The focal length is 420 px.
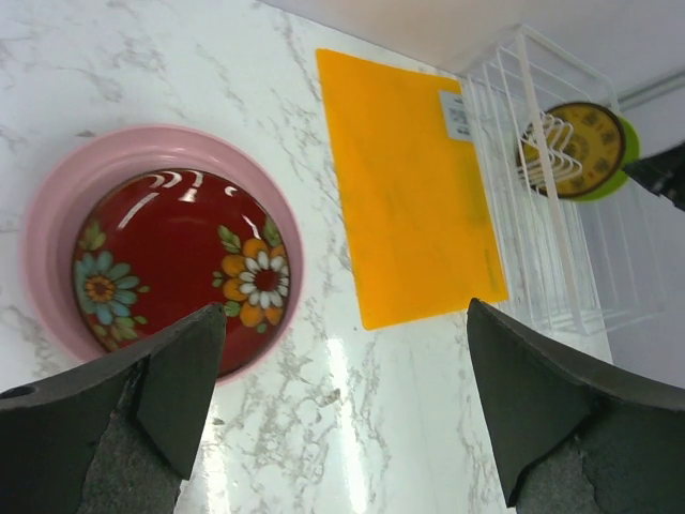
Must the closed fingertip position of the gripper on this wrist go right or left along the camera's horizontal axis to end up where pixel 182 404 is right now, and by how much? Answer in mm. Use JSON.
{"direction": "left", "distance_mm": 43}

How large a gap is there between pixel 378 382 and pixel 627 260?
0.649 metres

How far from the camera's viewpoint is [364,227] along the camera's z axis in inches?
17.79

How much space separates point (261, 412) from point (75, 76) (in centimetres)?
29.6

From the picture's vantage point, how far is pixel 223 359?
314 mm

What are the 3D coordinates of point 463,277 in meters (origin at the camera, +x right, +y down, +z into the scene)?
(0.145, 0.024, 0.526)

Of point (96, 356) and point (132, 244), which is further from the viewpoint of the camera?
point (132, 244)

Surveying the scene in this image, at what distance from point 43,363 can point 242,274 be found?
0.473ft

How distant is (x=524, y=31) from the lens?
1.775 feet

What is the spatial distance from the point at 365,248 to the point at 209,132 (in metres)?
0.190

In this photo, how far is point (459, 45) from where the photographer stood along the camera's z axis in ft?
1.823

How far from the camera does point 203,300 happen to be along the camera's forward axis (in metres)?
0.321

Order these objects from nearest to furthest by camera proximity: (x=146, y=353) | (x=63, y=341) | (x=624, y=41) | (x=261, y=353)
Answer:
1. (x=146, y=353)
2. (x=63, y=341)
3. (x=261, y=353)
4. (x=624, y=41)

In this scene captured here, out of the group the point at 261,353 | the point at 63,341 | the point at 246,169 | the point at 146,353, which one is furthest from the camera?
the point at 246,169

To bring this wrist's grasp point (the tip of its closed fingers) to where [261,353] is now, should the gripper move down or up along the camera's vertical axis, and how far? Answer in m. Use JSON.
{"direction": "down", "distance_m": 0.055}

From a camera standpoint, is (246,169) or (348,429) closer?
(246,169)

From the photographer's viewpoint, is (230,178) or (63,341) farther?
(230,178)

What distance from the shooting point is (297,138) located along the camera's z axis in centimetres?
42.3

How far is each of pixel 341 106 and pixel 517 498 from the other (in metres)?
0.432

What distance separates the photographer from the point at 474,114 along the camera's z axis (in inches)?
23.65

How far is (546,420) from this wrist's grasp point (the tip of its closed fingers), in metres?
0.077

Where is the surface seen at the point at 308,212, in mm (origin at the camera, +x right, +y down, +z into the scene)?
(-39, -45, 414)

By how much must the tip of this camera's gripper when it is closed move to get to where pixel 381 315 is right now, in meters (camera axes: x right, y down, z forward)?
(0.036, 0.041, 0.294)

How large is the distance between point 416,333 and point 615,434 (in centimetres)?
41.3

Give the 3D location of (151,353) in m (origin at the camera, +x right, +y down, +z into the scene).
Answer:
(-0.045, 0.022, 0.096)

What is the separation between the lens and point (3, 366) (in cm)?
25.2

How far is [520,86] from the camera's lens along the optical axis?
684mm
